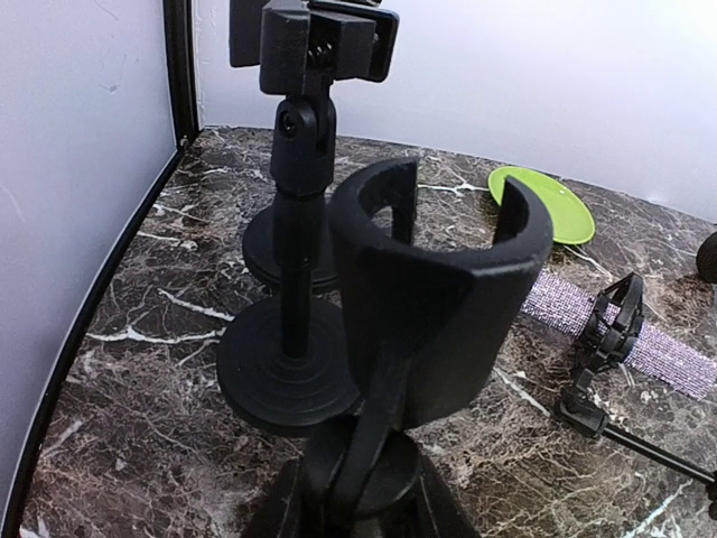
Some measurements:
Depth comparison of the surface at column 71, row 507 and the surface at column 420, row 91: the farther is the surface at column 420, row 91.
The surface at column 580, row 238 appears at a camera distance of 0.398 m.
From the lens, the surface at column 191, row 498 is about 0.190 m away.
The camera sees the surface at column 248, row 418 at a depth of 0.225 m.
